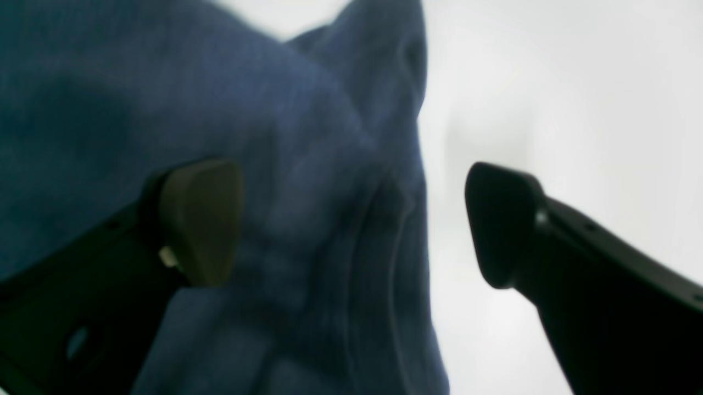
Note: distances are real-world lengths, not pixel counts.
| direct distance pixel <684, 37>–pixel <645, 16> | 34 mm |
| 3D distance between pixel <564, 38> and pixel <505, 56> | 47 mm |
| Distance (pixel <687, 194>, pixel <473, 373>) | 190 mm |
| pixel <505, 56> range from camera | 195 mm |
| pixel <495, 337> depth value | 186 mm |
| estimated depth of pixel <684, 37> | 210 mm |
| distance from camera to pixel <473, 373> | 183 mm |
